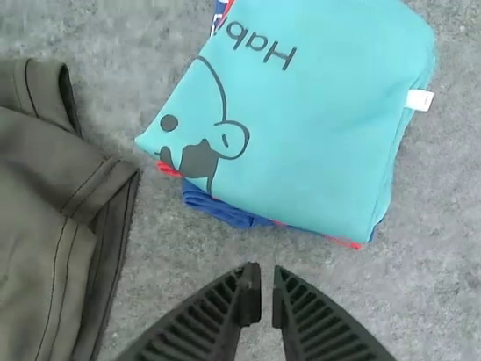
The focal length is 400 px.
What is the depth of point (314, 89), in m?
0.240
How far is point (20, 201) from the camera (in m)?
0.255
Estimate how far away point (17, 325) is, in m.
0.250
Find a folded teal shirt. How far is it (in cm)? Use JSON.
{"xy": [307, 115], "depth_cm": 23.5}
